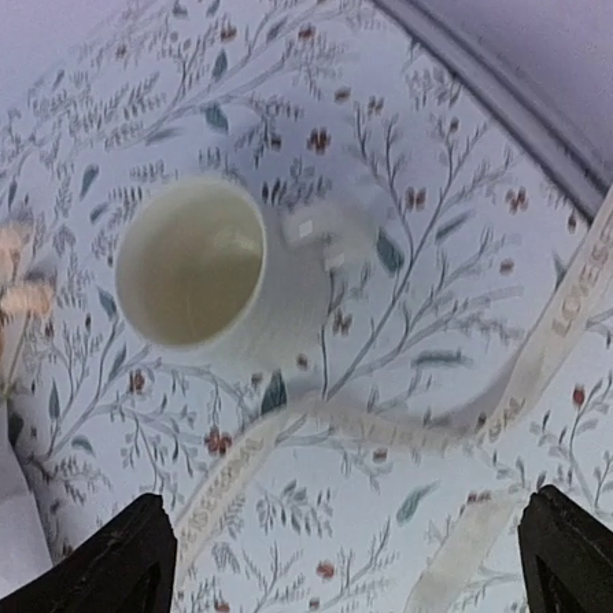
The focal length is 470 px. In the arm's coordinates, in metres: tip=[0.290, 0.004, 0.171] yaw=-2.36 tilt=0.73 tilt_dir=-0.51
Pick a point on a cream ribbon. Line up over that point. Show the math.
Cream ribbon: pixel (520, 386)
Going straight down, the gripper lands at: (418, 445)
Gap right in the picture ≈ 0.059 m
Gap up in the picture ≈ 0.029 m
Picture right, in the arm's axes = (cos(yaw), sin(yaw)) = (cos(-2.36), sin(-2.36)) = (-0.710, -0.704)
Picture up, in the arm's axes = (-sin(yaw), cos(yaw)) = (0.704, -0.710)
Move = gap right × picture right + gap up × picture up = 0.059 × (-0.710, -0.704) + 0.029 × (0.704, -0.710) = (-0.021, -0.062) m
Goal = tip + move = (0.290, 0.004) + (-0.021, -0.062) = (0.269, -0.058) m
Length of the move = √((-0.021)² + (-0.062)²) = 0.065 m
Lined up before moving (within 0.02 m)? 0.065 ≥ 0.02, so no
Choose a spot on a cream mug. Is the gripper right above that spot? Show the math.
Cream mug: pixel (224, 273)
Going straight down, the gripper lands at: (418, 445)
Gap right in the picture ≈ -0.114 m
Gap up in the picture ≈ 0.106 m
Picture right, in the arm's axes = (cos(yaw), sin(yaw)) = (cos(-2.36), sin(-2.36)) = (-0.710, -0.704)
Picture up, in the arm's axes = (-sin(yaw), cos(yaw)) = (0.704, -0.710)
Move = gap right × picture right + gap up × picture up = -0.114 × (-0.710, -0.704) + 0.106 × (0.704, -0.710) = (0.156, 0.005) m
Goal = tip + move = (0.290, 0.004) + (0.156, 0.005) = (0.446, 0.009) m
Length of the move = √(0.156² + 0.005²) = 0.156 m
Lined up (within 0.02 m)? 0.156 ≥ 0.02, so no
